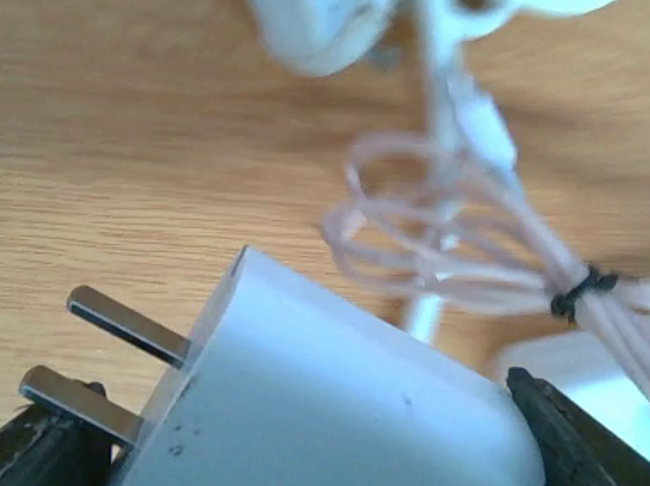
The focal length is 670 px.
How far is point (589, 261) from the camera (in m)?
0.19
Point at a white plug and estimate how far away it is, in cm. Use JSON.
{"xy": [313, 454], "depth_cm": 7.2}
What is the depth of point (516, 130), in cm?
17.9
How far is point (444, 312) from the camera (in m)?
0.18
